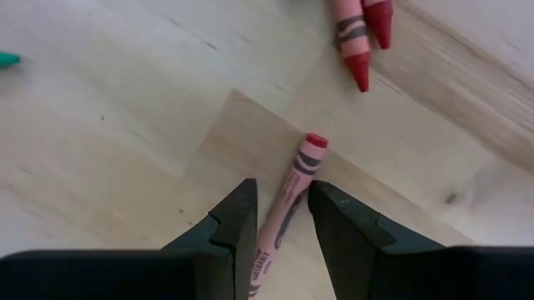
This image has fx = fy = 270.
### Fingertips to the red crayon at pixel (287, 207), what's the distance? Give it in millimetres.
The separation between the fingertips and the red crayon at pixel (287, 207) measures 6 mm.

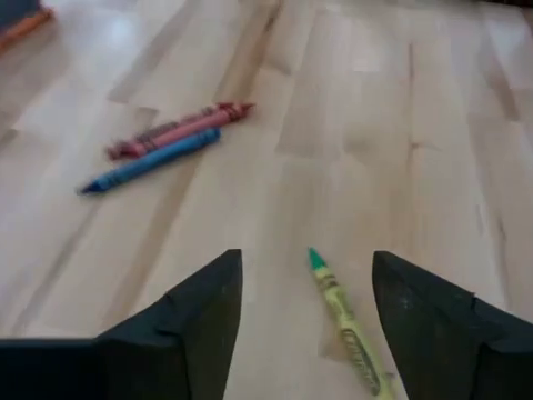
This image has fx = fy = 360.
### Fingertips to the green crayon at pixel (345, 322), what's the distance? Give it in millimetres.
The separation between the fingertips and the green crayon at pixel (345, 322) measures 69 mm.

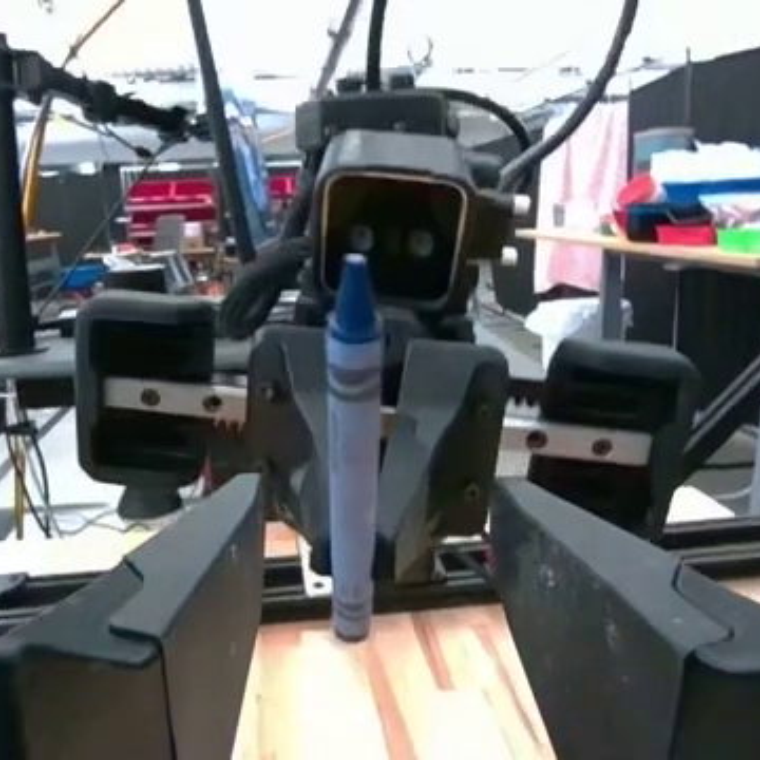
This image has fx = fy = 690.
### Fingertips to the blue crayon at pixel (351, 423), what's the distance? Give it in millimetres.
The separation between the fingertips and the blue crayon at pixel (351, 423) measures 14 mm.

